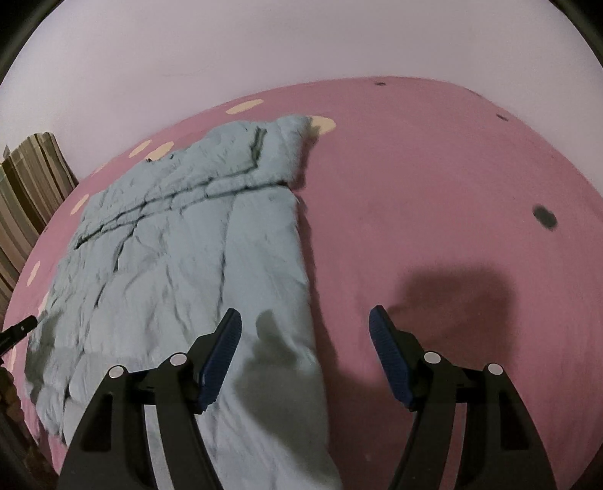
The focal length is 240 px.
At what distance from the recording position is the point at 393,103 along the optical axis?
41.9 centimetres

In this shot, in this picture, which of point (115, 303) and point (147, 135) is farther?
point (147, 135)

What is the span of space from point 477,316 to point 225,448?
173 mm

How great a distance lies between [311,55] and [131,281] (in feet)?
2.523

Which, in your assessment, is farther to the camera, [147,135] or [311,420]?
[147,135]

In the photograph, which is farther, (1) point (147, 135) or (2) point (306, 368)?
(1) point (147, 135)

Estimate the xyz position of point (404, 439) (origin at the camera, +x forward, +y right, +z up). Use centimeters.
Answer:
(8.6, 5.5, -10.4)

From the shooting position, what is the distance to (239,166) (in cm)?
26.4

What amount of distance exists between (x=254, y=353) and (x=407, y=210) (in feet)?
0.573

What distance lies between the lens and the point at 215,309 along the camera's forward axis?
0.487ft

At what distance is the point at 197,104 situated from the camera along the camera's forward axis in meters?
0.670

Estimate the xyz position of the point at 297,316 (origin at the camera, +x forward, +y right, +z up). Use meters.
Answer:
(0.134, -0.002, -0.042)

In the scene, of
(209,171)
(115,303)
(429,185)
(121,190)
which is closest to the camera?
(115,303)

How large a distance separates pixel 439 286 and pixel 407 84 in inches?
26.55

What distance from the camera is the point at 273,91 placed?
2.038ft

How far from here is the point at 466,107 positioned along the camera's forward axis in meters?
0.402

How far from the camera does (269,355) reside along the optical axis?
0.120 m

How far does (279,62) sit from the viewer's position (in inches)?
23.14

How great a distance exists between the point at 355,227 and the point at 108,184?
685 mm

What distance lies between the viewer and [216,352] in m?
0.081

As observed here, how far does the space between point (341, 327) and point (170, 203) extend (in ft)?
0.805

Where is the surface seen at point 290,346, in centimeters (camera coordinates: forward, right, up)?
(12.1, -0.6, -5.5)

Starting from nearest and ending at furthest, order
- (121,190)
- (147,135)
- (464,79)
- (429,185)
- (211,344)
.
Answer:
1. (211,344)
2. (429,185)
3. (121,190)
4. (464,79)
5. (147,135)
